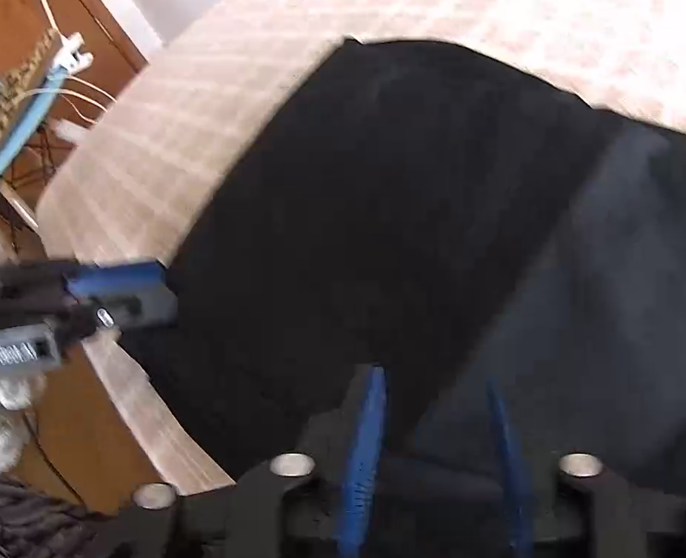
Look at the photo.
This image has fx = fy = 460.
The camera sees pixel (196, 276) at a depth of 26.1 cm.
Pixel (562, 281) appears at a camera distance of 15.4 cm.
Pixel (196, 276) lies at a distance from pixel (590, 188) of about 21.3 cm.
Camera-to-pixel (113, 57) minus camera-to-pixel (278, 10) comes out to 105.4 cm.
